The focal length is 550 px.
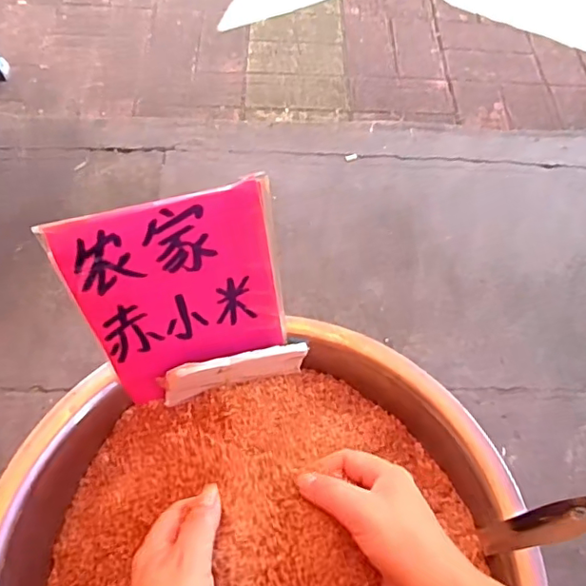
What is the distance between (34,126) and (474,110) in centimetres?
112.1

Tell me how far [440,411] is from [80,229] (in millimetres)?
319

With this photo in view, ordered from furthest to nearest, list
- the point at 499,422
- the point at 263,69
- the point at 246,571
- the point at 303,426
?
the point at 263,69 → the point at 499,422 → the point at 303,426 → the point at 246,571

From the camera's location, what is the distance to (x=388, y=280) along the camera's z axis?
1.019 m

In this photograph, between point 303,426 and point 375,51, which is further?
point 375,51

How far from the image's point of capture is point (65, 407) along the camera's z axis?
1.466ft

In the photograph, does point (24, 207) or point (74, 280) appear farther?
point (24, 207)

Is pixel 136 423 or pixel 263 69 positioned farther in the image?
pixel 263 69

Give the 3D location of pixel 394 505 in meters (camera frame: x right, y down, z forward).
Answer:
(0.064, 0.133, 0.344)

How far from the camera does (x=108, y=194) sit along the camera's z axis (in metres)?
1.102

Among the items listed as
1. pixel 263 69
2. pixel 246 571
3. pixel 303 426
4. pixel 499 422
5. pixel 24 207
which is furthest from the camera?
pixel 263 69

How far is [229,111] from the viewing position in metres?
1.453

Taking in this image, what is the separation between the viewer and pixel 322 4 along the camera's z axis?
170.7cm

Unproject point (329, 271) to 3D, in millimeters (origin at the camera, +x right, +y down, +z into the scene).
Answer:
(69, -40, 1036)

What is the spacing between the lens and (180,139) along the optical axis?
1.187m

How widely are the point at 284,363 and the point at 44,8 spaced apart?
1.635m

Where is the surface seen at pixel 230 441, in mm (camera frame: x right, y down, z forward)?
(-50, 119, 439)

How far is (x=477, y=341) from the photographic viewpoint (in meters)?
0.985

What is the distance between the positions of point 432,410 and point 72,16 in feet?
5.435

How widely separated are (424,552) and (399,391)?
0.590ft

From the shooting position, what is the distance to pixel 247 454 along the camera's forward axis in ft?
1.394

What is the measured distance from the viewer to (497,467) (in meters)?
0.445

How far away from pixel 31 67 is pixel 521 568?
1.618 meters
